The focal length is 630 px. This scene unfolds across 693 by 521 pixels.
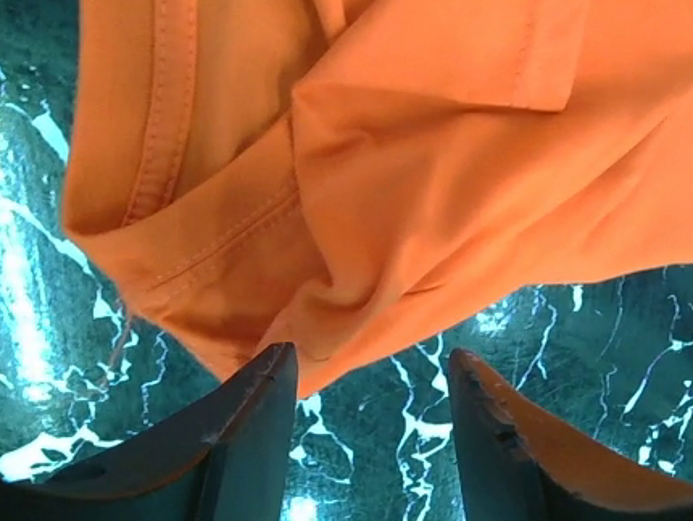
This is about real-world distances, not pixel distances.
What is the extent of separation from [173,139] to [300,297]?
2.29 inches

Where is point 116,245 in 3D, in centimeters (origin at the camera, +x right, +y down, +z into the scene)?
(-6.1, -0.4, 17.2)

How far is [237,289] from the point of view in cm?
19.4

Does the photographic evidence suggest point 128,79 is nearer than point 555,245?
Yes

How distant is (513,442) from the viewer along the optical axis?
8.7 cm

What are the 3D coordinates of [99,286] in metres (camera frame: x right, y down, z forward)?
(-0.074, 0.008, 0.192)

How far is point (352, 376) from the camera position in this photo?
230 mm

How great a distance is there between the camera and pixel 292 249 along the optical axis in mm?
191

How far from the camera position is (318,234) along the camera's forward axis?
171mm

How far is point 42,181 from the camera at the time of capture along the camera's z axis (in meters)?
0.179

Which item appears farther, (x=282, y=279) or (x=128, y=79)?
(x=282, y=279)

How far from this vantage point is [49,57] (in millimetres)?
170

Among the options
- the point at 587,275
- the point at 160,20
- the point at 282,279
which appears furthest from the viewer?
the point at 587,275

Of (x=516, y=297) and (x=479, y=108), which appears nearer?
(x=479, y=108)

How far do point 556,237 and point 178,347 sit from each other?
12.9 centimetres

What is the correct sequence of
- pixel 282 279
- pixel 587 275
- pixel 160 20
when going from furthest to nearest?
pixel 587 275, pixel 282 279, pixel 160 20

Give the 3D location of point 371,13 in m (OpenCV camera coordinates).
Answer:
(0.007, -0.069, 0.178)

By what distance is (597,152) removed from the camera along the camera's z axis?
20.0 centimetres

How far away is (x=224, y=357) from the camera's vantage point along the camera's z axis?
19.8 cm

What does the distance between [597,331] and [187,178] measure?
0.590 feet

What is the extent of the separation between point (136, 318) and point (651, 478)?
0.535ft

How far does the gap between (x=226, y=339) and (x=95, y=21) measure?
95 mm

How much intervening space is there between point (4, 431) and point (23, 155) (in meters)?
0.086
